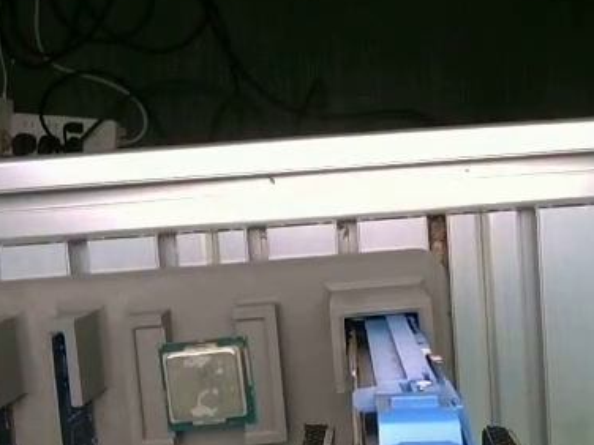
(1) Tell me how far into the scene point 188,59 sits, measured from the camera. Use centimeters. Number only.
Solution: 111.1
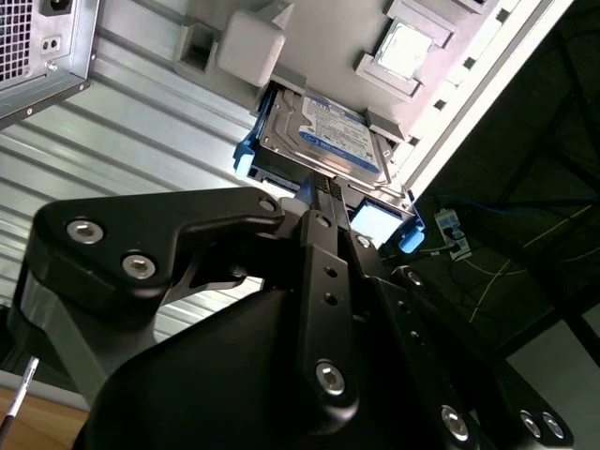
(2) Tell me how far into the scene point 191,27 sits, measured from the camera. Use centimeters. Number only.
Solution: 28.0
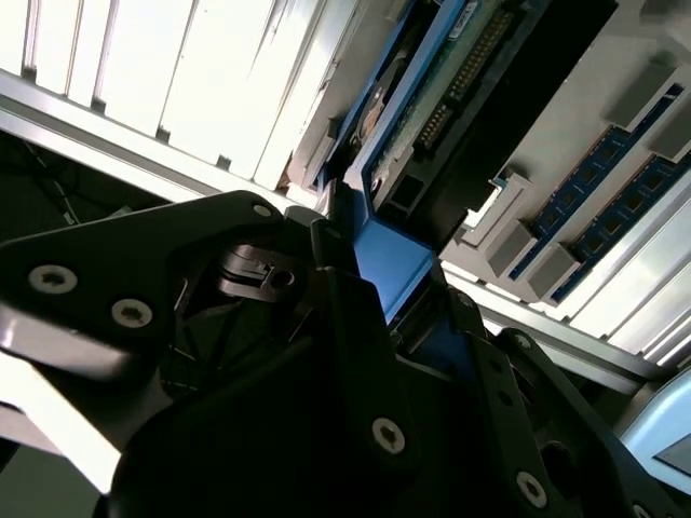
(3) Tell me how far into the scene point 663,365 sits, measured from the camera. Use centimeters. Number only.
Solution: 35.3
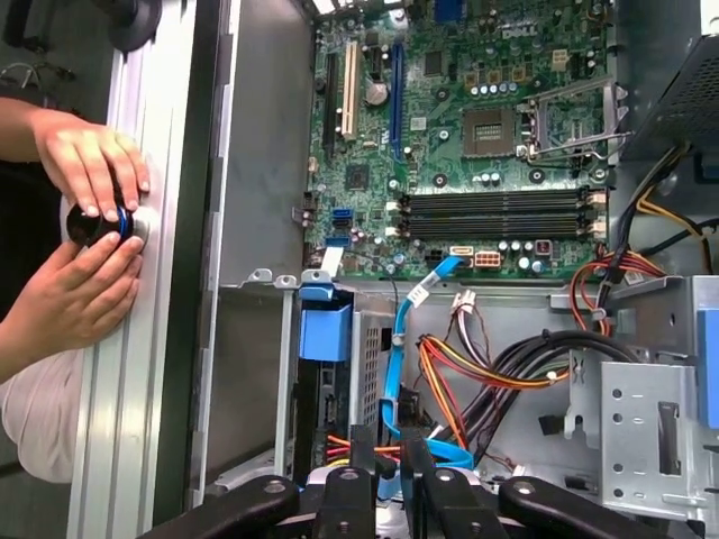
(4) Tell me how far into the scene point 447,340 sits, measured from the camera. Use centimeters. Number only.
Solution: 35.7
